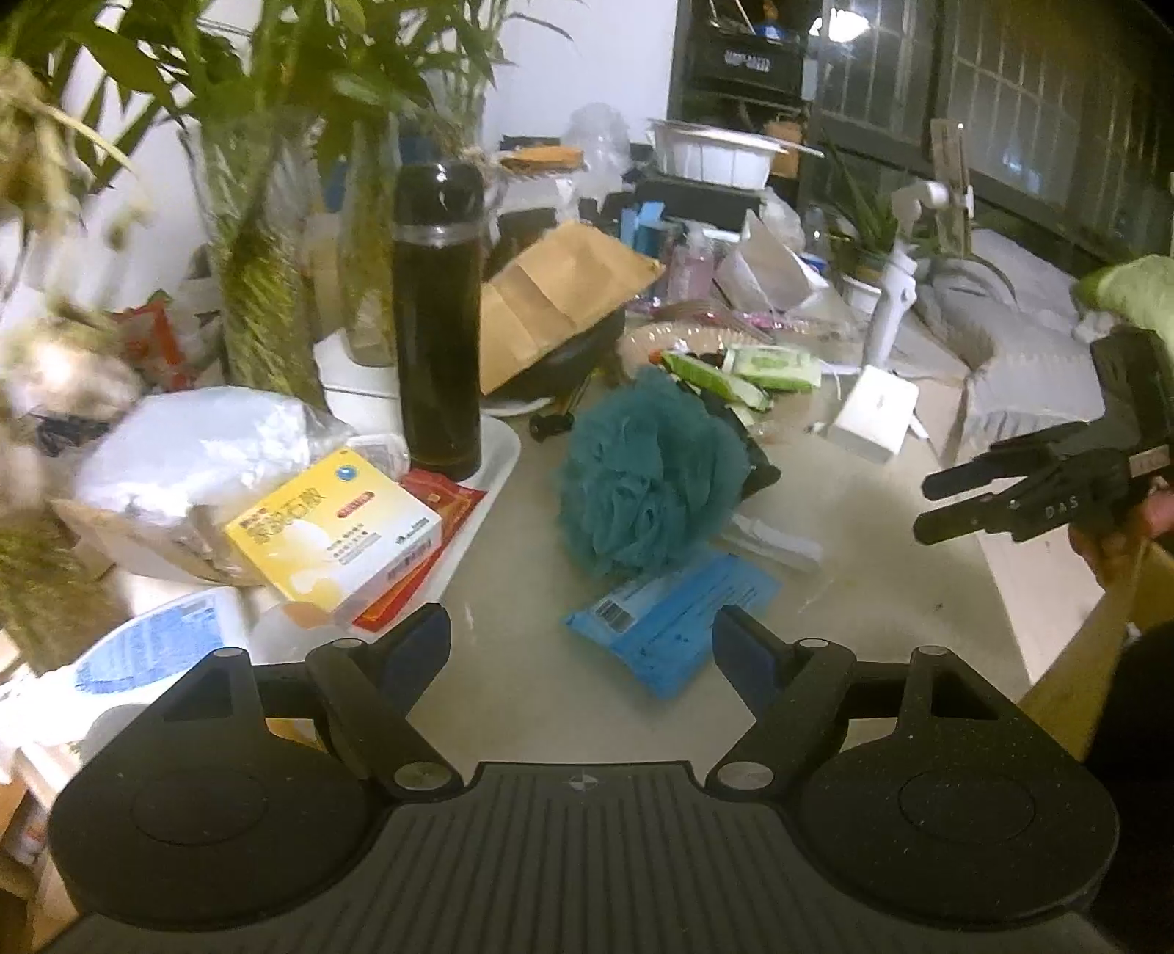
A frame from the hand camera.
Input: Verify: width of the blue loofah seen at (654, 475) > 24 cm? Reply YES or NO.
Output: NO
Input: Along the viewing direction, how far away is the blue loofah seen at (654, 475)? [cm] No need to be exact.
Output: 30 cm
